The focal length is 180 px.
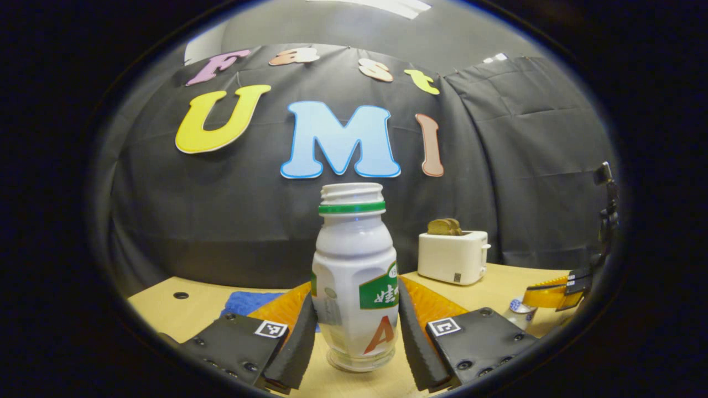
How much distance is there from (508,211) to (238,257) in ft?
3.636

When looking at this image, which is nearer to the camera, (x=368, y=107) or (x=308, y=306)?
(x=308, y=306)

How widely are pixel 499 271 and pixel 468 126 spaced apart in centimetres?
84.8

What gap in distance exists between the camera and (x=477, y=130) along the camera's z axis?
2.539 feet

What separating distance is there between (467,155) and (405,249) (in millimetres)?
633

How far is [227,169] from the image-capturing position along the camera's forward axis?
0.406 metres

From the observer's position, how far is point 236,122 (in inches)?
16.08

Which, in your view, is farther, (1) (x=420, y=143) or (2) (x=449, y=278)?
(1) (x=420, y=143)

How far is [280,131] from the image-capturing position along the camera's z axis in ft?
1.511

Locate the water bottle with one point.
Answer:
(354,276)

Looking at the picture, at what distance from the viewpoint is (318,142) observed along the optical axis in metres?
0.497

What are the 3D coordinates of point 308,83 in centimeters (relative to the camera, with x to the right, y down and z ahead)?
(-18.0, -49.5, 50.0)

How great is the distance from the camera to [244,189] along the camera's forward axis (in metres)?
0.425

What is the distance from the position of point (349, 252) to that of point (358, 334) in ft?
0.215

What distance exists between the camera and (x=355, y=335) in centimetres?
8.1

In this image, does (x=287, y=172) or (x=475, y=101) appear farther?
(x=475, y=101)

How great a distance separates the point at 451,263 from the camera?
1.464 ft

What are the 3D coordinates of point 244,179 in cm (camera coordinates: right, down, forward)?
(-31.8, -7.1, 42.5)
